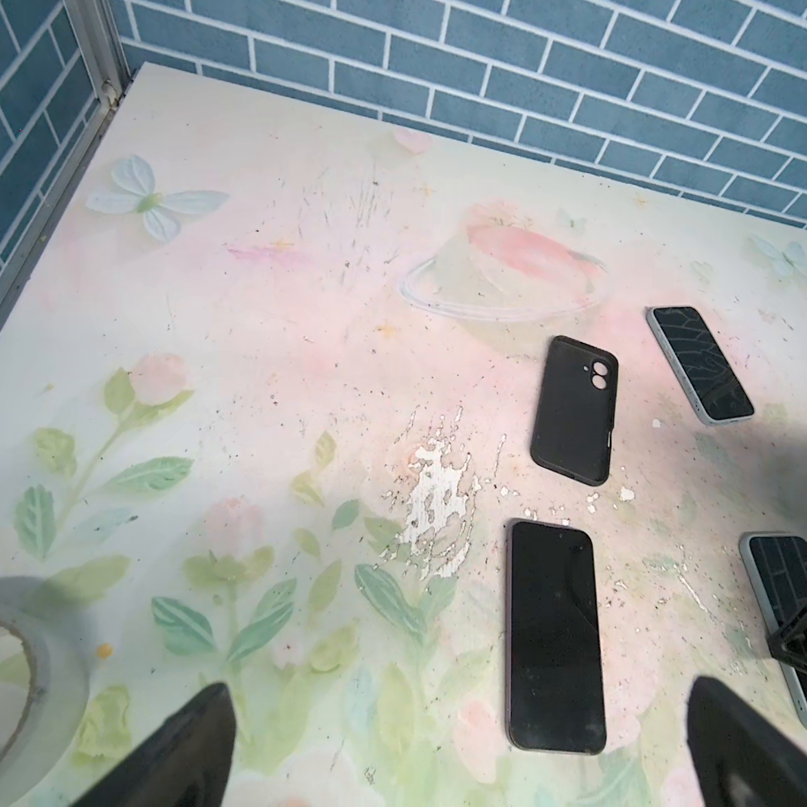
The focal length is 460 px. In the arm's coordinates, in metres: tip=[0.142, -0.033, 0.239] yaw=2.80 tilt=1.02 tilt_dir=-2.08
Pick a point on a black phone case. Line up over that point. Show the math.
Black phone case: pixel (574, 413)
Going straight down, the gripper lands at: (350, 718)
Error right in the picture ≈ 0.185 m
Error up in the picture ≈ 0.237 m
Picture right, in the arm's axes = (cos(yaw), sin(yaw)) = (cos(2.80), sin(2.80)) = (-0.942, 0.335)
Picture up, in the arm's axes = (-sin(yaw), cos(yaw)) = (-0.335, -0.942)
Move = error right × picture right + error up × picture up = 0.185 × (-0.942, 0.335) + 0.237 × (-0.335, -0.942) = (-0.254, -0.161) m
New position = tip + move = (0.142, -0.033) + (-0.254, -0.161) = (-0.112, -0.194) m
Distance to move = √((-0.254)² + (-0.161)²) = 0.301 m
Lined up before moving (within 0.02 m)? 0.301 ≥ 0.02, so no
